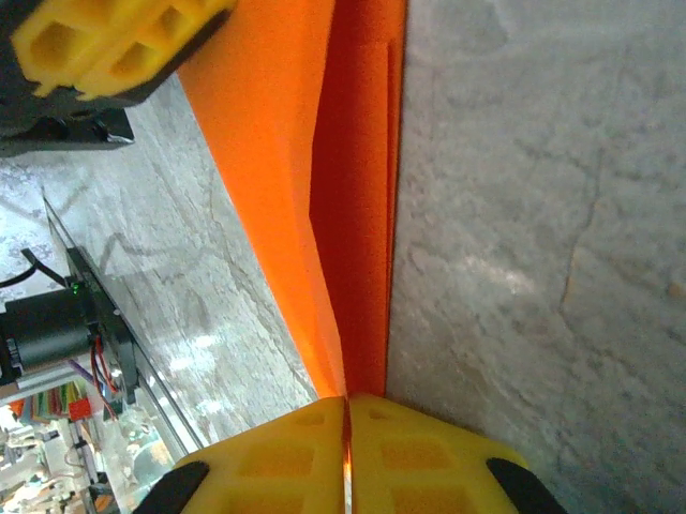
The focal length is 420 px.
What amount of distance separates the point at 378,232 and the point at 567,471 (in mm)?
48

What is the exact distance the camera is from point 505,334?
2.52 inches

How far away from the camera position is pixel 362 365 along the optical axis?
9.0cm

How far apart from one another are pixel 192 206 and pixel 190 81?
45mm

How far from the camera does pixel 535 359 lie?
0.061 metres

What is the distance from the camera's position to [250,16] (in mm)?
94

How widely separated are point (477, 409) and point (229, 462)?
0.042 meters

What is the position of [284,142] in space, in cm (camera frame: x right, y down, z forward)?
(-1.4, -2.6, 9.5)

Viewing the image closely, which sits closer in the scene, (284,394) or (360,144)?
(360,144)

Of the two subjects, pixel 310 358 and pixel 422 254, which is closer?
pixel 422 254

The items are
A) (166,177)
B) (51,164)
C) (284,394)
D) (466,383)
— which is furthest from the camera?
(51,164)

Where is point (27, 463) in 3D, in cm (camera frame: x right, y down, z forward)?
(-82.2, 53.4, 107.6)

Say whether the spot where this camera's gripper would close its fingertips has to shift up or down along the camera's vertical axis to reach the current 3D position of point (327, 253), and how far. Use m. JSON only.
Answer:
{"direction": "up", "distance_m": 0.036}

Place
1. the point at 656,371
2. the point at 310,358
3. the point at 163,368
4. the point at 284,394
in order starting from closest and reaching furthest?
1. the point at 656,371
2. the point at 310,358
3. the point at 284,394
4. the point at 163,368

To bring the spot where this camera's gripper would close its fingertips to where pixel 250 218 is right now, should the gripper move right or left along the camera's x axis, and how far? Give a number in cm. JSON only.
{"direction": "left", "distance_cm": 2.7}

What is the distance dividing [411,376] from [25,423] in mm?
1040

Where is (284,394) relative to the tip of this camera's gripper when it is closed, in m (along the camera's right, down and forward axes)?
(-0.019, 0.007, 0.035)

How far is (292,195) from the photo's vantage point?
0.097 metres

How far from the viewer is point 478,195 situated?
62mm

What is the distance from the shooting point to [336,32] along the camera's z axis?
0.074 meters

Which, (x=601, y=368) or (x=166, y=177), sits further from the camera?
(x=166, y=177)

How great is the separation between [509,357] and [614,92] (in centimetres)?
3.9

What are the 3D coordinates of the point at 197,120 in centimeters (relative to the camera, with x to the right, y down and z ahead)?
(-4.5, -4.2, 12.6)

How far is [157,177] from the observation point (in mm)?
177

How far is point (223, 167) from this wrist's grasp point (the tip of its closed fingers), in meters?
0.077

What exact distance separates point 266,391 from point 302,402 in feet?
0.075

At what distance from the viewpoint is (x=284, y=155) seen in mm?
96
